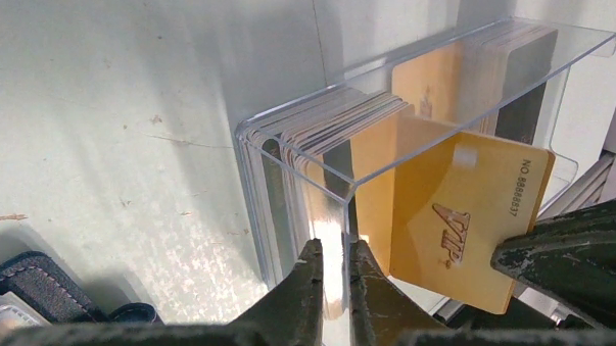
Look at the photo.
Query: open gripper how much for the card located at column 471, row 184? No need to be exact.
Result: 2 inches
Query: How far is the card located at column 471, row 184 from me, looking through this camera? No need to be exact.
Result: 7 inches
